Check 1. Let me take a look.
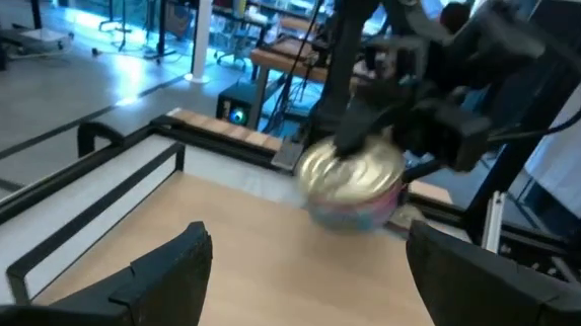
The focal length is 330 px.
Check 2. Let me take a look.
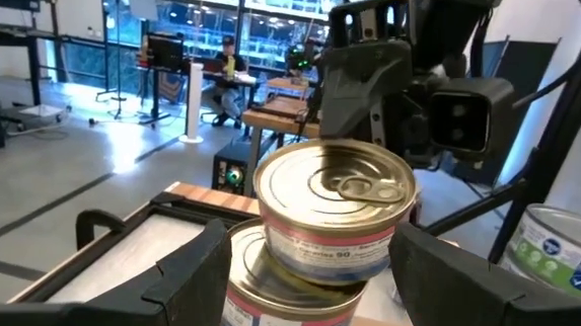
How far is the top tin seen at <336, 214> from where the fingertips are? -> roughly 3.6 centimeters
